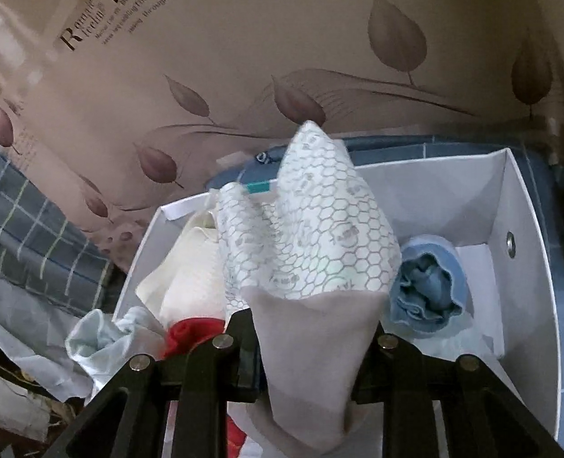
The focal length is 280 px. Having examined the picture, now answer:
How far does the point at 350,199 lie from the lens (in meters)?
0.08

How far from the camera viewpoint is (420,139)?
269 millimetres

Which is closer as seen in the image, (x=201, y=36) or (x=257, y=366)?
(x=257, y=366)

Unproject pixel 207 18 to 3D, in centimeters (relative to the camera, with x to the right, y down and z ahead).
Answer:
(-7.7, -20.2, 20.5)

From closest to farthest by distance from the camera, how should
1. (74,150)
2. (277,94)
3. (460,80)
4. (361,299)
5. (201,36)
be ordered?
(361,299)
(460,80)
(201,36)
(277,94)
(74,150)

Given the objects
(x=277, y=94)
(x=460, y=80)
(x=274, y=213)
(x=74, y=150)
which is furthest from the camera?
(x=74, y=150)

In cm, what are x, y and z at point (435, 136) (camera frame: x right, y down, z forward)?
(17.0, -10.3, 26.4)

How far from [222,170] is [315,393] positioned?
1.395 feet

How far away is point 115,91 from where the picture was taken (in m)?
0.33

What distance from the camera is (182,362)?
81mm

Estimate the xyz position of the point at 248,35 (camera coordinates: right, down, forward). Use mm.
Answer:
(-37, -186, 220)

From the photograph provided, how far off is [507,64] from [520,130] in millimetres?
89

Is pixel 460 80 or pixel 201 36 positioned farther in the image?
pixel 201 36

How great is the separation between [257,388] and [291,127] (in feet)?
1.07

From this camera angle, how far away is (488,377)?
55mm

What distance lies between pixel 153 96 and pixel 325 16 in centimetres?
28.0

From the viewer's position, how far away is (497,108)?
0.644 feet

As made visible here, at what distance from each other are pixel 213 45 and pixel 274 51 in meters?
0.07

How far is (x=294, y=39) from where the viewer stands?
0.21 m

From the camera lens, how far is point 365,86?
0.24m

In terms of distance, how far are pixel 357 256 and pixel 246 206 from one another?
45mm

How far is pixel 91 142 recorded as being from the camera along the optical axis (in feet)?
1.31

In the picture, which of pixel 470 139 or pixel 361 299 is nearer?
pixel 361 299
